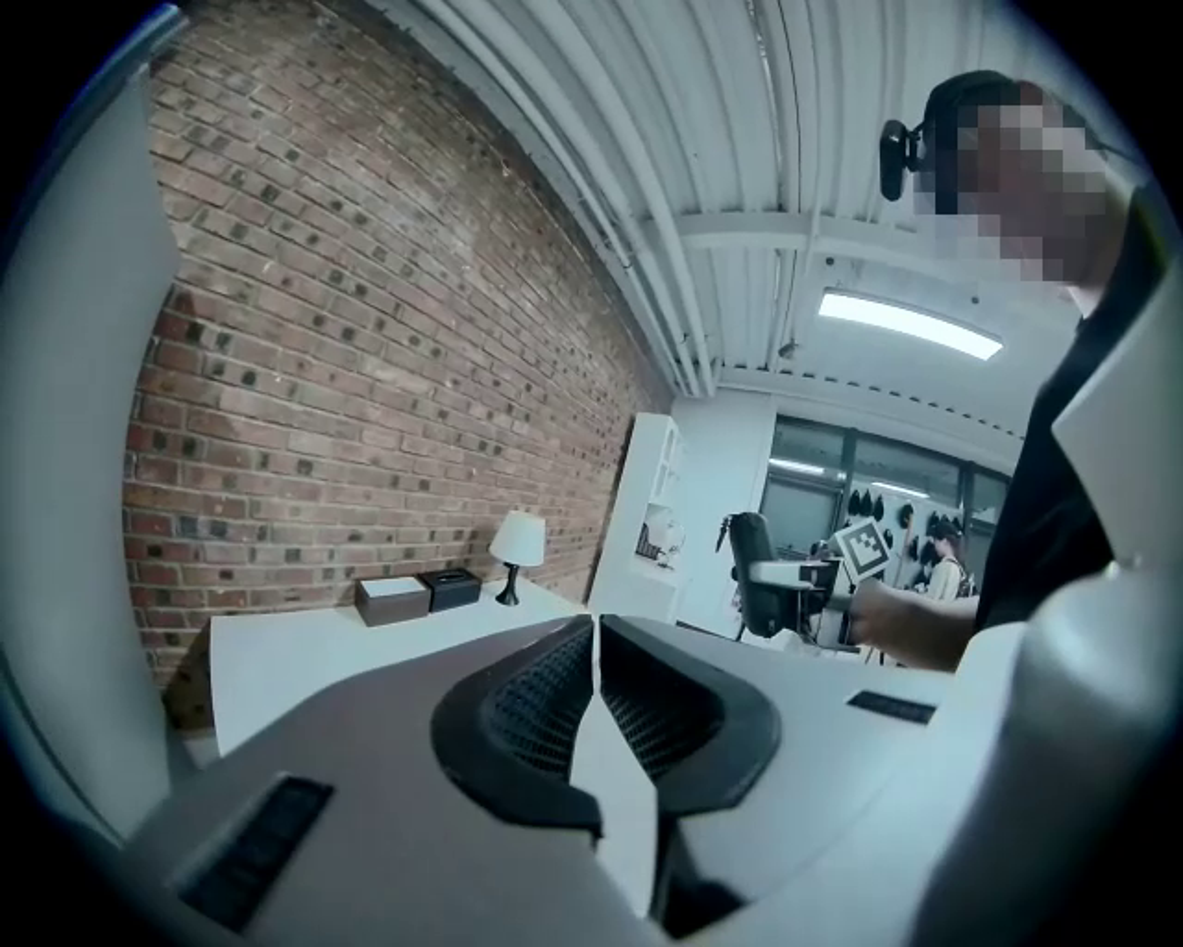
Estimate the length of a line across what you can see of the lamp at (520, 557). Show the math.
Real size: about 17.3 cm
Endpoints: (496, 557), (542, 557)
Size in the image = 542 - 496 = 46 px
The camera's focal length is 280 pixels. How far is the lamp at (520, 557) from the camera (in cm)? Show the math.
Distance from the camera = focal length * real size / size in the image = 280 * 17.3 / 46 = 105.3 cm
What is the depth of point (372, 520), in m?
0.702
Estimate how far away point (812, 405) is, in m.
2.626
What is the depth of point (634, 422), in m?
2.296
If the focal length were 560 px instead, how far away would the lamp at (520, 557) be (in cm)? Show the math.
Distance from the camera = focal length * real size / size in the image = 560 * 17.3 / 46 = 210.6 cm
